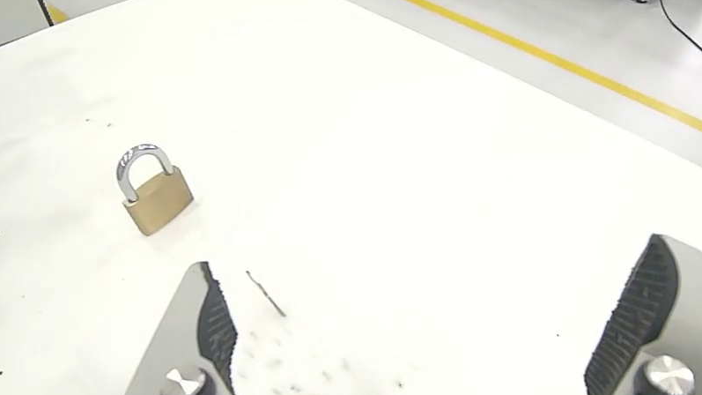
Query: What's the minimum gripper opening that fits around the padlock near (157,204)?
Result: 4.5 cm
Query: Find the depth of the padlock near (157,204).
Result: 30.1 cm
